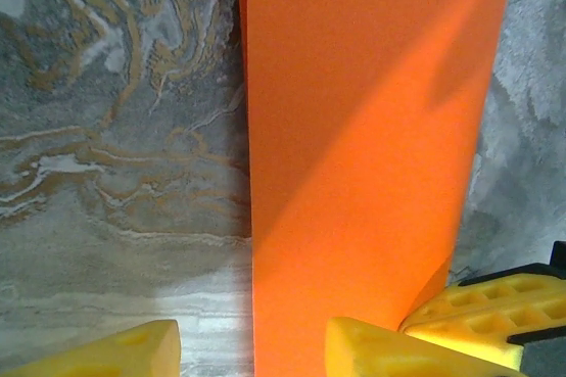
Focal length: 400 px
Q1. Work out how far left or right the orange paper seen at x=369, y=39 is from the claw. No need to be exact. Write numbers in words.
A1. Right by three centimetres.

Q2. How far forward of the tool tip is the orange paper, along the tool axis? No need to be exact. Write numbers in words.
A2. Four centimetres.

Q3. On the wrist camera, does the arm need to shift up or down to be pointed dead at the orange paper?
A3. Up.

